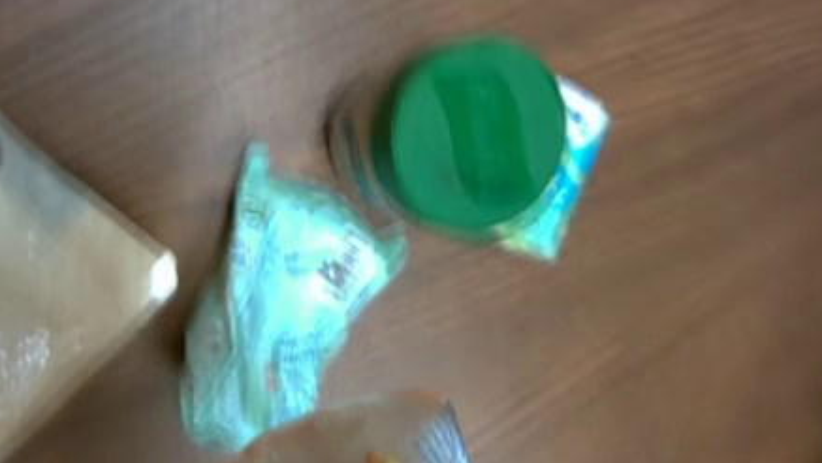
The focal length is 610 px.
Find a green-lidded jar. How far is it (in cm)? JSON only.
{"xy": [450, 128], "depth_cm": 19.7}
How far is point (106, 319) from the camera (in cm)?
24.6
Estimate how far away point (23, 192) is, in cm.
22.6
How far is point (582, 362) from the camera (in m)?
0.346
